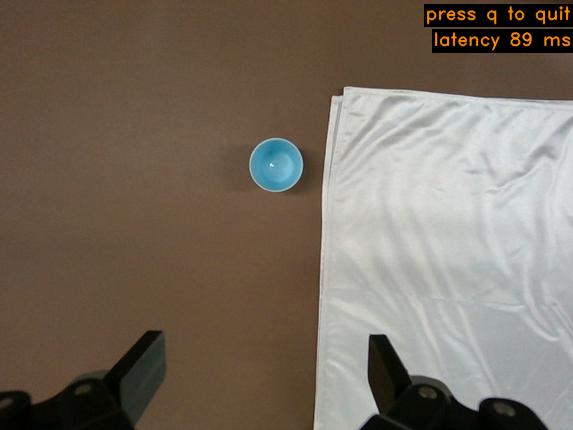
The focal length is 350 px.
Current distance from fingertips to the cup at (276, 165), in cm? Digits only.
43.6
